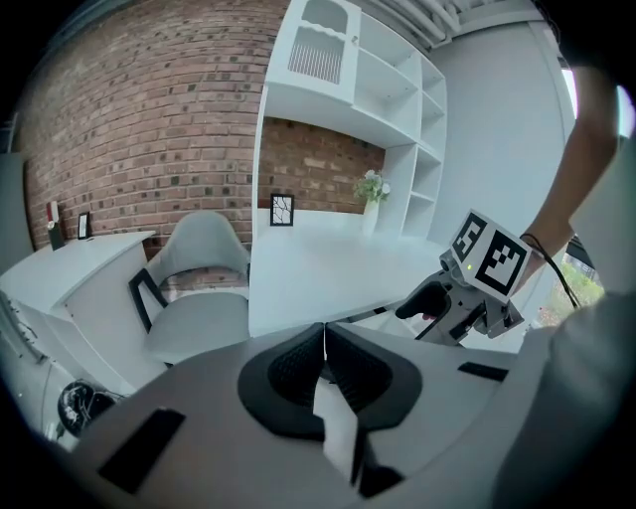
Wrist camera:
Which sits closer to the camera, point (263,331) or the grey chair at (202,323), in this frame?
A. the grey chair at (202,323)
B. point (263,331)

B

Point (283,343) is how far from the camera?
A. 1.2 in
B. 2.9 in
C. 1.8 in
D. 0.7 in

B

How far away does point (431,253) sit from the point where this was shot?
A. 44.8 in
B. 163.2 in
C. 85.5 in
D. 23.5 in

D

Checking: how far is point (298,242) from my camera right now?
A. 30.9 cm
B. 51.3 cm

B

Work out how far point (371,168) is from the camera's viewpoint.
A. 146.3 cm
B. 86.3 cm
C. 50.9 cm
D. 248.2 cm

B

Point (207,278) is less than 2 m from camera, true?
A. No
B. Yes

B

